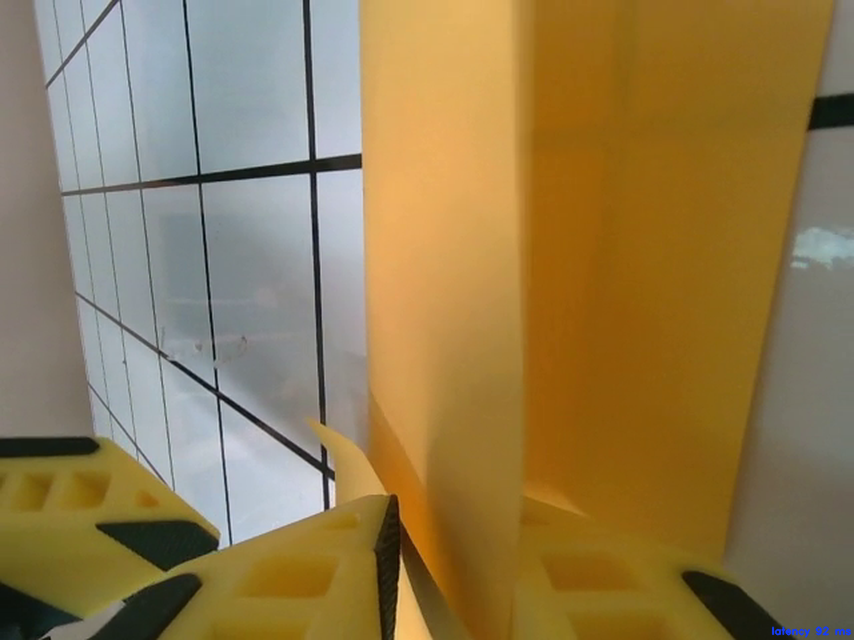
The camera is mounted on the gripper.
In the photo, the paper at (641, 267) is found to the right of the gripper.
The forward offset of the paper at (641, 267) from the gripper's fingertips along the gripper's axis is 1.4 cm.
